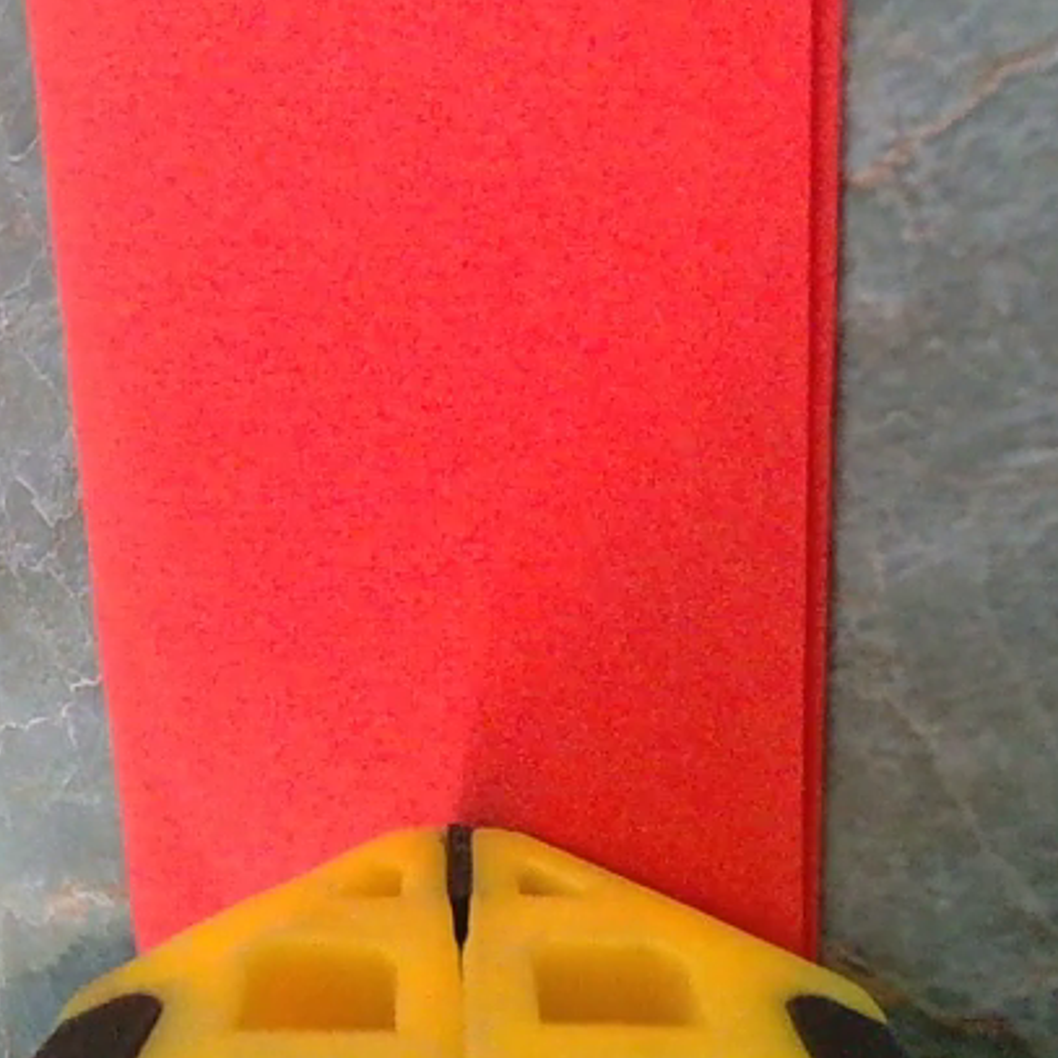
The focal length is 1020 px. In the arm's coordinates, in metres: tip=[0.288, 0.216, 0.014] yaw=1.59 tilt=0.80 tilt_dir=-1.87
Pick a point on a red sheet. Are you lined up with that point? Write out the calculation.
Red sheet: at (443, 185)
Spot straight below the gripper: (484, 878)
Error right in the picture ≈ -0.004 m
Error up in the picture ≈ 0.062 m
Picture right, in the arm's axes = (cos(yaw), sin(yaw)) = (cos(1.59), sin(1.59)) = (-0.019, 1.000)
Picture up, in the arm's axes = (-sin(yaw), cos(yaw)) = (-1.000, -0.019)
Move = error right × picture right + error up × picture up = -0.004 × (-0.019, 1.000) + 0.062 × (-1.000, -0.019) = (-0.062, -0.005) m
Goal = tip + move = (0.288, 0.216) + (-0.062, -0.005) = (0.226, 0.211) m
Distance to move = √((-0.062)² + (-0.005)²) = 0.062 m
Lined up (within 0.02 m)? 0.062 ≥ 0.02, so no
